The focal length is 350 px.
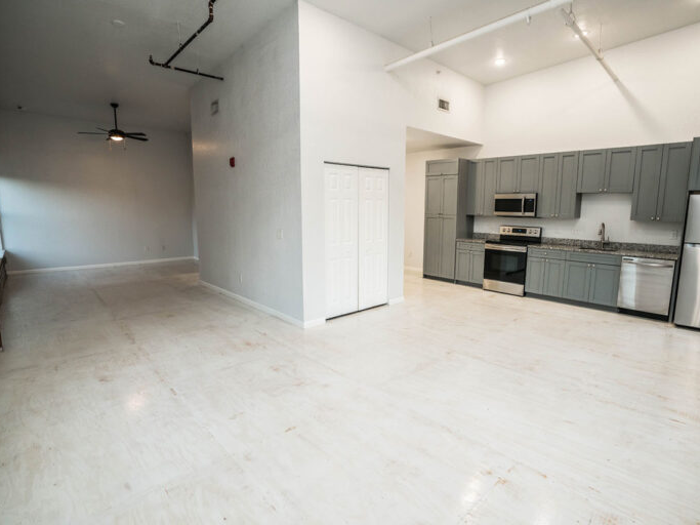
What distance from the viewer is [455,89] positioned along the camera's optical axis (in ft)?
20.2

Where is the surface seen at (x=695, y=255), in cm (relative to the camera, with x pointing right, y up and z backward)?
(425, 8, -410)

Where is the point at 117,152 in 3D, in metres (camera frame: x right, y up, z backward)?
(-6.04, 2.87, -9.41)

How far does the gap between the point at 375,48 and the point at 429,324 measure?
386 centimetres

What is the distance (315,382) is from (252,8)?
168 inches

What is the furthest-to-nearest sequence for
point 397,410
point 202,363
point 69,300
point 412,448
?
point 69,300, point 202,363, point 397,410, point 412,448

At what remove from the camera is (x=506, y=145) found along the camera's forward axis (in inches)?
260

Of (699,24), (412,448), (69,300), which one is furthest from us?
(69,300)

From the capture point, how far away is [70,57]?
5471mm

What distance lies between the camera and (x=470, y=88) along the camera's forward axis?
6.50m

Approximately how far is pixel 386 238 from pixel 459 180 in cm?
229

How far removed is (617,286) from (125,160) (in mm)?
11265

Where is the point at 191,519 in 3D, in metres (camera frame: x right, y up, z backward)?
(-0.77, -1.26, -1.75)

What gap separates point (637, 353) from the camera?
3.57 m

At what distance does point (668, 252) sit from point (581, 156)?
1.88 metres

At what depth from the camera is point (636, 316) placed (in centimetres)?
476

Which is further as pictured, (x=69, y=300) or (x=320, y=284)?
(x=69, y=300)

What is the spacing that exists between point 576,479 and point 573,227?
5.00m

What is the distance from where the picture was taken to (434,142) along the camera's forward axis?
670 cm

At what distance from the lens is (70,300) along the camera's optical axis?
235 inches

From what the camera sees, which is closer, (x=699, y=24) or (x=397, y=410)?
(x=397, y=410)

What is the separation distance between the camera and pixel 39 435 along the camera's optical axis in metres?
2.45
